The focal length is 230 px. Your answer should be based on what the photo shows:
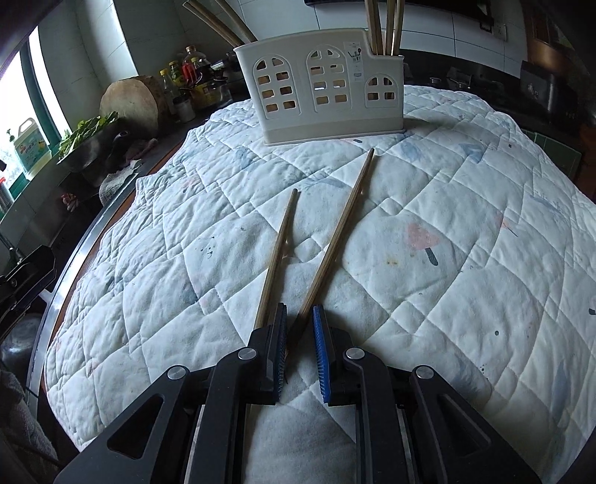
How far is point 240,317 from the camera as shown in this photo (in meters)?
0.139

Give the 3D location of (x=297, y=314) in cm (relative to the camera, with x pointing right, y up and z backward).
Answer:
(0.0, -3.5, -13.1)

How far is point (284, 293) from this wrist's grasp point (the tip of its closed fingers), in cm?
1.9

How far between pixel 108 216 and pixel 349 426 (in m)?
0.518

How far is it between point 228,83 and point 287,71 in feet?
2.581

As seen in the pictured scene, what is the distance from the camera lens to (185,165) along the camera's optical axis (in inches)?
12.77

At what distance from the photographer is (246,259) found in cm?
16.6

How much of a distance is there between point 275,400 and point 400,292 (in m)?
0.095

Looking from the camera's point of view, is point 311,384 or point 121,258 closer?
point 311,384

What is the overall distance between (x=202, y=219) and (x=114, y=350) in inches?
5.99

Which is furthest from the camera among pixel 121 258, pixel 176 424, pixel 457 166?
pixel 121 258

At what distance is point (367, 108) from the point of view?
9.12 inches

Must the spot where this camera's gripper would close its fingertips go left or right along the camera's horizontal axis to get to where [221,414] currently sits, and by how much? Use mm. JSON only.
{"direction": "left", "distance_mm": 22}

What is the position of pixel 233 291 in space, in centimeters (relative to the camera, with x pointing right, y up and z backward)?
(-4.4, -2.6, -15.2)

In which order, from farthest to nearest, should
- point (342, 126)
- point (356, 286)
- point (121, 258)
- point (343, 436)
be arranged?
point (342, 126), point (121, 258), point (356, 286), point (343, 436)

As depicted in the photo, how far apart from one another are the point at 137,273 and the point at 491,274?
298mm

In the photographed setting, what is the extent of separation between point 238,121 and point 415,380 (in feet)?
1.673

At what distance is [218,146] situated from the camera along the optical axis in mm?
335

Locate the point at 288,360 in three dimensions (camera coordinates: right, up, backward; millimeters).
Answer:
(-5, -58, -116)

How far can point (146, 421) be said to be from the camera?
0.149 feet

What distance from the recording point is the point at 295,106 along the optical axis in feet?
0.781

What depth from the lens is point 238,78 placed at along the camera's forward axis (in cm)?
71.6

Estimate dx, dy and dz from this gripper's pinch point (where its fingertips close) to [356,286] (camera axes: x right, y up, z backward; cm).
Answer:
(3.5, 1.7, -0.6)

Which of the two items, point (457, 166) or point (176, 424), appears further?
point (457, 166)

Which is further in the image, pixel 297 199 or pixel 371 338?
pixel 297 199

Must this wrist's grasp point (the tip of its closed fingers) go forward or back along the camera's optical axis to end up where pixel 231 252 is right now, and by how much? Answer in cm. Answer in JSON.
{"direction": "forward", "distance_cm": 4.2}

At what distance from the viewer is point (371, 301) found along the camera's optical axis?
0.127m
